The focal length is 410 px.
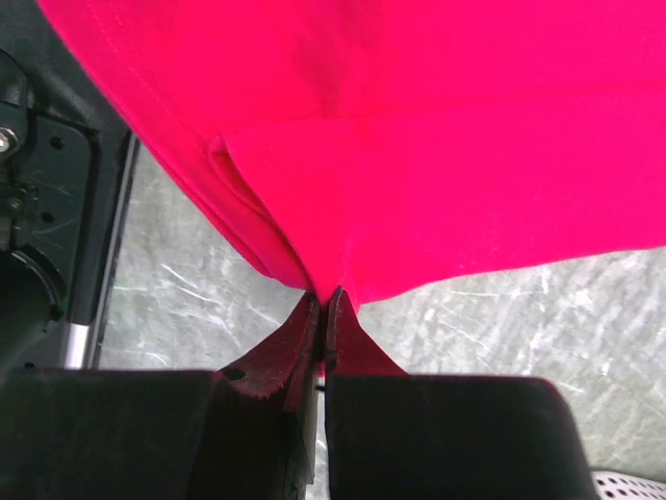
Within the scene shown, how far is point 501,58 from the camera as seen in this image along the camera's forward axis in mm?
203

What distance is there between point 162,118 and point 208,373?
0.590 feet

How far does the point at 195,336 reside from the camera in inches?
10.20

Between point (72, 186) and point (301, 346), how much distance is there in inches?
7.03

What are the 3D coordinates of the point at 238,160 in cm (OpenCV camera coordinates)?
(-4.6, -3.9, 18.5)

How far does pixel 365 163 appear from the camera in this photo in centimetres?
20.9

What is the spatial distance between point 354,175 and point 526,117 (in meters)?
0.10

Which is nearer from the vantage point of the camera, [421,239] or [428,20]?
[428,20]

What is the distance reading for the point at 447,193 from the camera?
22.3 centimetres

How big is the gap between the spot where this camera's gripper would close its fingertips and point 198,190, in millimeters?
81

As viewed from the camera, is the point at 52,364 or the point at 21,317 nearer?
the point at 21,317

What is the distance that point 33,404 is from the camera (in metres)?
0.03

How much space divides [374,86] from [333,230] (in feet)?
0.24

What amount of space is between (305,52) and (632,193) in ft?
0.67

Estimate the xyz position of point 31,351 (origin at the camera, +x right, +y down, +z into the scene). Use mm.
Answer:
(-184, 62, 241)

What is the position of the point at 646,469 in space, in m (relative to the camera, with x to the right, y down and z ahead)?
(0.286, 0.207, 0.380)

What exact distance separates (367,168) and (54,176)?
15.7 centimetres

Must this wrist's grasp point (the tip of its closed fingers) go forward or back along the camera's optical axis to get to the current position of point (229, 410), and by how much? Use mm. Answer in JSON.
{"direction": "back", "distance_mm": 110}

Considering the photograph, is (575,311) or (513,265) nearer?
(513,265)

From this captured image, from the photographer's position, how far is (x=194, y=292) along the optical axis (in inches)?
9.67

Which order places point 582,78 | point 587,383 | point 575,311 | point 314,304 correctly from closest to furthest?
point 314,304 → point 582,78 → point 575,311 → point 587,383

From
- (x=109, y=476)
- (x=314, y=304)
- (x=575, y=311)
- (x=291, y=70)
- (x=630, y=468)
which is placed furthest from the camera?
(x=630, y=468)

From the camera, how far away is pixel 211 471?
35mm

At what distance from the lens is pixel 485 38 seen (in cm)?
19.8

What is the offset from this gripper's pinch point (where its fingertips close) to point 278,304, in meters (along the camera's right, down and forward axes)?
(-0.034, 0.017, 0.107)

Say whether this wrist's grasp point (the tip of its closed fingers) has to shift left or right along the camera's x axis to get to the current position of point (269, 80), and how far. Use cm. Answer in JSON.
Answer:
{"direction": "left", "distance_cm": 2.8}

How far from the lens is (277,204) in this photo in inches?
7.41
